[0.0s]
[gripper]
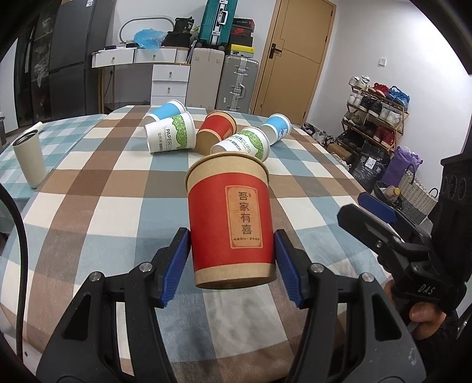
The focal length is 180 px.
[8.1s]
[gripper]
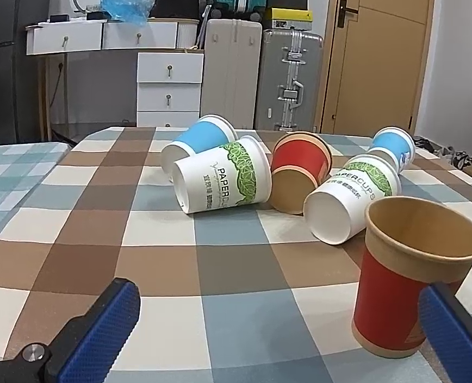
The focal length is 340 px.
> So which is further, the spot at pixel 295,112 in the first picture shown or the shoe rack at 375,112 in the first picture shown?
The spot at pixel 295,112 in the first picture shown is further.
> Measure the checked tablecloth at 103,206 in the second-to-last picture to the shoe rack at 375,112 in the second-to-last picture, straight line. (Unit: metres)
2.39 meters
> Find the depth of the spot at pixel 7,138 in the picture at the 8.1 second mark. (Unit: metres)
Somewhere near 1.72 meters.
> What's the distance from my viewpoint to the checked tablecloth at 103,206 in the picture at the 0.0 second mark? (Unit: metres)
Close to 0.22 meters.
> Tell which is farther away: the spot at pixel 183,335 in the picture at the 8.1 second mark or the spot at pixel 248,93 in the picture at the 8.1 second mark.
The spot at pixel 248,93 in the picture at the 8.1 second mark is deeper.
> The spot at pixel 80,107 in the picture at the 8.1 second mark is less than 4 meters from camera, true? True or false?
True.
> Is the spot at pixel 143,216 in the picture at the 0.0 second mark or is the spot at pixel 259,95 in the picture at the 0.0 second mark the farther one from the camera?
The spot at pixel 259,95 in the picture at the 0.0 second mark lies farther out.
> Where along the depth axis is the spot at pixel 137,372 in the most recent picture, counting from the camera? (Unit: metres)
0.18 meters.
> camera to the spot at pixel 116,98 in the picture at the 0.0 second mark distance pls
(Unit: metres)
Estimated at 1.75 meters.
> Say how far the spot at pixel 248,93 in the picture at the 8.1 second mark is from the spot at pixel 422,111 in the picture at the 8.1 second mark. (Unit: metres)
1.98 meters or so.
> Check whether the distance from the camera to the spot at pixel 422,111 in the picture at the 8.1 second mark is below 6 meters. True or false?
True.
